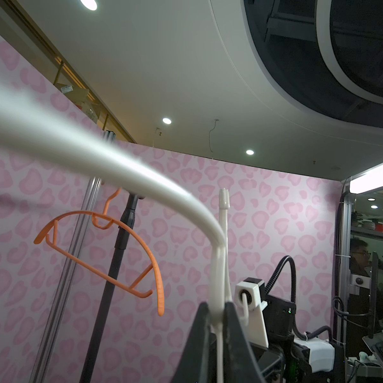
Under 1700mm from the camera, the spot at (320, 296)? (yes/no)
Yes.

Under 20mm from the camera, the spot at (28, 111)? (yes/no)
No.

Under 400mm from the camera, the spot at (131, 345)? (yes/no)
No.

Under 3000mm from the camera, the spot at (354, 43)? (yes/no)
Yes.

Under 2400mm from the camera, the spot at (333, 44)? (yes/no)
Yes.

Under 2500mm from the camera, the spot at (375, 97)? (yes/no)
Yes.

